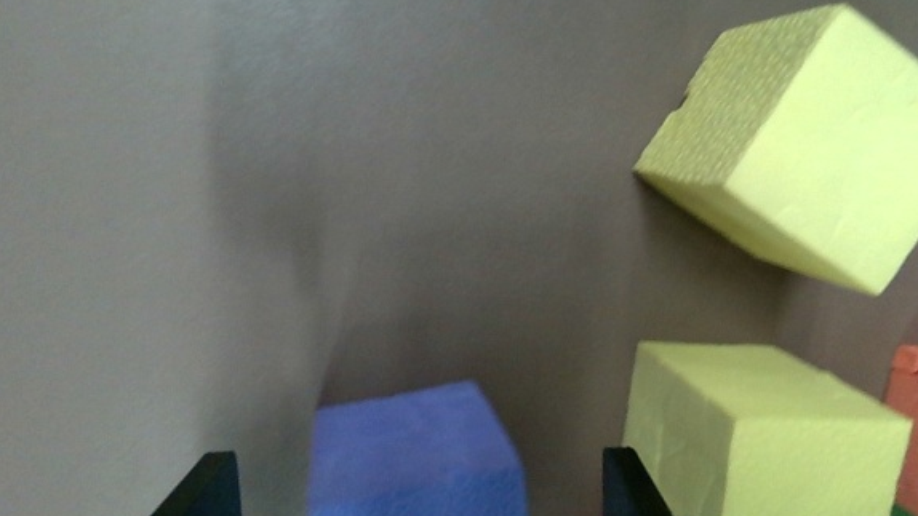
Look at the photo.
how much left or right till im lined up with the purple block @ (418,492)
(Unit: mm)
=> 1 left
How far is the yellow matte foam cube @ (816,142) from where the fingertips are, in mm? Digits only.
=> 138
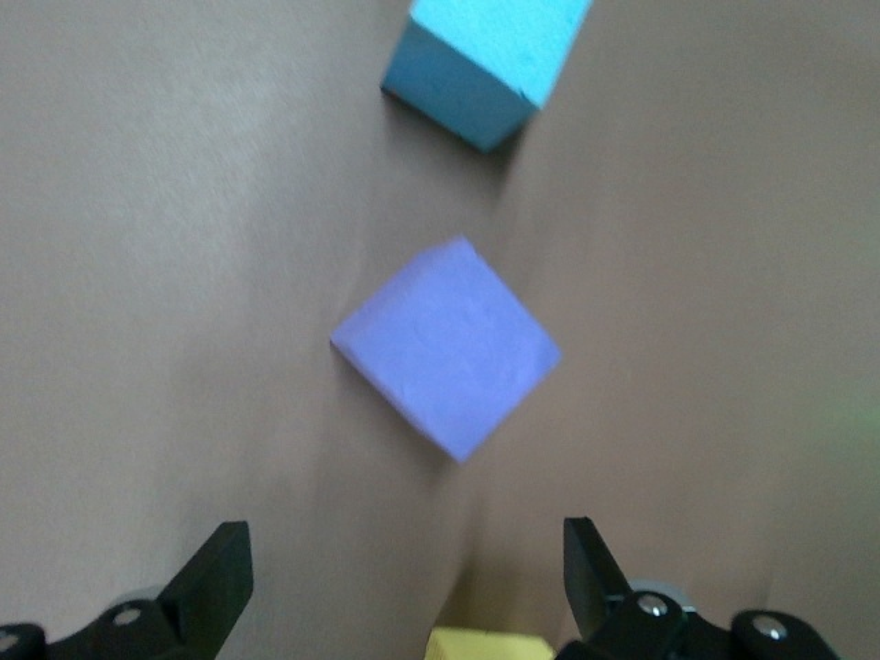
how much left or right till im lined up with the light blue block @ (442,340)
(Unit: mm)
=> 11 right
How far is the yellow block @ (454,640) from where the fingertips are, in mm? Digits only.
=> 124
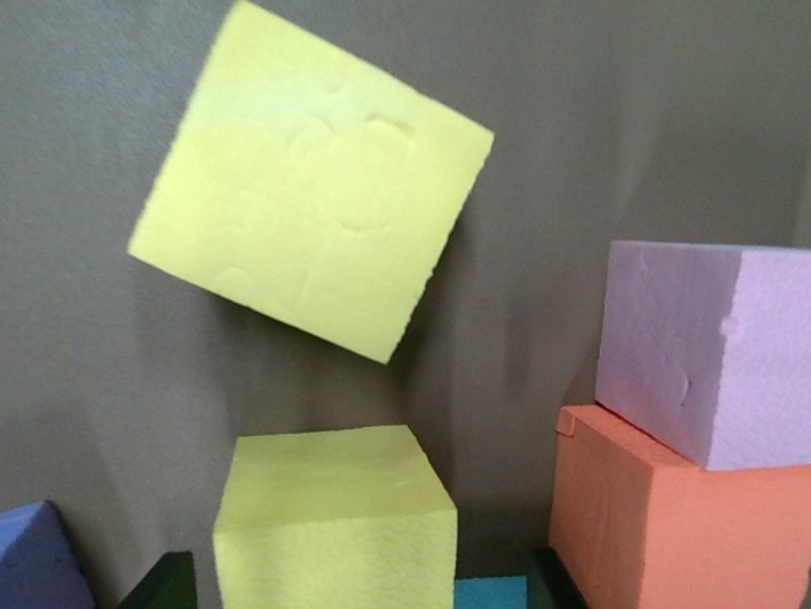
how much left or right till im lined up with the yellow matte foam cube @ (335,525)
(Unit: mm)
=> 5 left
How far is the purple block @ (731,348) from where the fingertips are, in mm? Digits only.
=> 116
